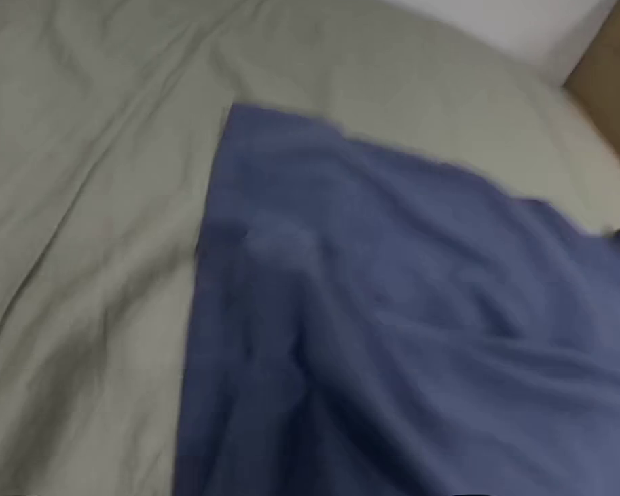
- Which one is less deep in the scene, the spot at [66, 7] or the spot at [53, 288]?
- The spot at [53, 288]
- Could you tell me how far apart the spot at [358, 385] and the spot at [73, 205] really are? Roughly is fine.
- 167 mm
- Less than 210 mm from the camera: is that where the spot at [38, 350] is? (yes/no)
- Yes
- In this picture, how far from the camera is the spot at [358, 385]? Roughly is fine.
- 155 mm
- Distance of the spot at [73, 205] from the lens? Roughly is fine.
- 177 mm
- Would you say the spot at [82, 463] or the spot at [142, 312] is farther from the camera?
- The spot at [142, 312]
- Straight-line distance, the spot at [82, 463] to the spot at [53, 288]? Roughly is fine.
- 80 mm
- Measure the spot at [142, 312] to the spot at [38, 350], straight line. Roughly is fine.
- 49 mm
